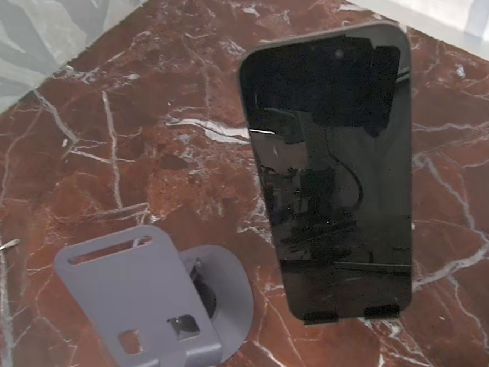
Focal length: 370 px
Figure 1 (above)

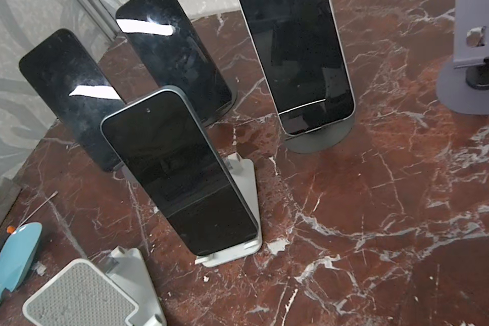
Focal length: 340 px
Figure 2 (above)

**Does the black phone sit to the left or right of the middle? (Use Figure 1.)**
Right

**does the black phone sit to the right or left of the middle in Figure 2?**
Left

